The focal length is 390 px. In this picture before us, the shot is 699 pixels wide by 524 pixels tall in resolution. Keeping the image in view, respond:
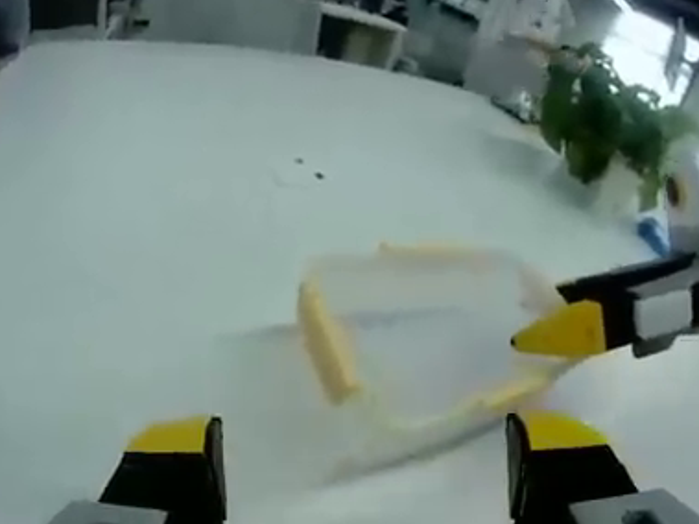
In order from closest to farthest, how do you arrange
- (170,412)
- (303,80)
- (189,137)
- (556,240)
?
(170,412) → (189,137) → (556,240) → (303,80)

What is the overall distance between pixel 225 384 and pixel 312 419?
0.179 ft

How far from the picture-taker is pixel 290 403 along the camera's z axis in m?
0.220

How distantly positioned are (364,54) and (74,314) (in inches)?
140.30

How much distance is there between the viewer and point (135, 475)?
0.228ft

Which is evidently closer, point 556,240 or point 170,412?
point 170,412

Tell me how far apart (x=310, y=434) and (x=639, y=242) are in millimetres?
749

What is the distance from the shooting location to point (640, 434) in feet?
0.850

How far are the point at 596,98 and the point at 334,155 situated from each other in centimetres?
48.9

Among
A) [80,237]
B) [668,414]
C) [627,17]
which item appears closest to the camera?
[80,237]

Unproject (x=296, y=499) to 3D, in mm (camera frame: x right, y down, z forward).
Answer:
(-29, 123, 176)

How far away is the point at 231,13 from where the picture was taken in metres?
0.789

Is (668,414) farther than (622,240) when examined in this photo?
No

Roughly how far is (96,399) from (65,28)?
150.2 centimetres

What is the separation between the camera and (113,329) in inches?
8.42

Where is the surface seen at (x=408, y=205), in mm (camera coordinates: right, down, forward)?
(67, -64, 440)

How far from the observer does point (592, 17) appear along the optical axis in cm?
392.3

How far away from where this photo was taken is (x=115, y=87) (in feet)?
1.549

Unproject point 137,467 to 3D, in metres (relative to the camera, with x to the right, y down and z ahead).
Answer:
(-0.050, 0.048, 0.072)

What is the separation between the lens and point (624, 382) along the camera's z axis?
1.009 ft

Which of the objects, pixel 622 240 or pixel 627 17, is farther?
pixel 627 17

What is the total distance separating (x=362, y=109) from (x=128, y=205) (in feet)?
1.579

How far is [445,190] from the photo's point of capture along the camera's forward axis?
50.2cm
